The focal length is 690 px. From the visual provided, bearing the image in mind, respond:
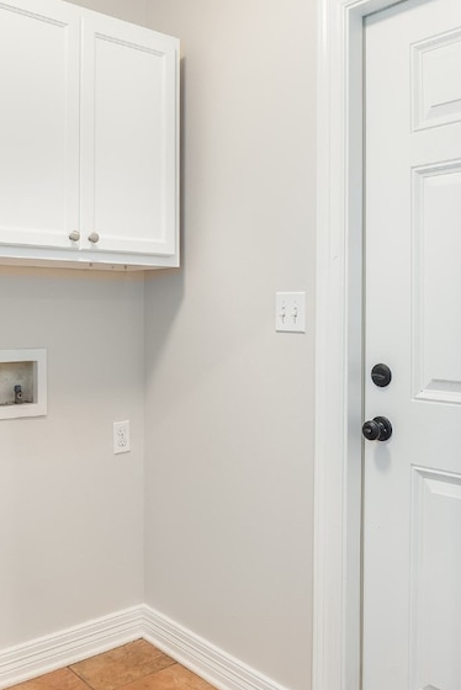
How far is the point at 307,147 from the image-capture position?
1890 millimetres

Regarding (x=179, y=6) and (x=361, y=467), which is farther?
(x=179, y=6)

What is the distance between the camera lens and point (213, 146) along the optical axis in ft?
7.28

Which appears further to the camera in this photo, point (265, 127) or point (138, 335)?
point (138, 335)

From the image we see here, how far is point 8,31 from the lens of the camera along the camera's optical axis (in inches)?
71.2

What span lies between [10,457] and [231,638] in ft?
2.96

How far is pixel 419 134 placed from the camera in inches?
66.6

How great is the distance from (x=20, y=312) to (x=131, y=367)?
48cm

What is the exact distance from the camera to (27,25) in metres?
1.85

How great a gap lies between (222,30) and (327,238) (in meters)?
0.86

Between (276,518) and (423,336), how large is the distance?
27.9 inches

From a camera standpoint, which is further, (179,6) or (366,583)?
(179,6)

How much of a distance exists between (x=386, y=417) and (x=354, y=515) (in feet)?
0.91

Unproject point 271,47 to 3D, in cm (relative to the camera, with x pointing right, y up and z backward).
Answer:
(12, 89, -199)

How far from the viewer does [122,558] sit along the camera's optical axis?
257 centimetres

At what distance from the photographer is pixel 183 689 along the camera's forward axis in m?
2.25

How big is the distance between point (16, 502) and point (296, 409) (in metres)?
0.98

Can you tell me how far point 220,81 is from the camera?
2181 mm

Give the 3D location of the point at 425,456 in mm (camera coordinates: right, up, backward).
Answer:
(482, -271, -1747)

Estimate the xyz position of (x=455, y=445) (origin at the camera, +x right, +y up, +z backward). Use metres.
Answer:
(0.53, -0.23, -1.68)

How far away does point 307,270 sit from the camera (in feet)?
6.28
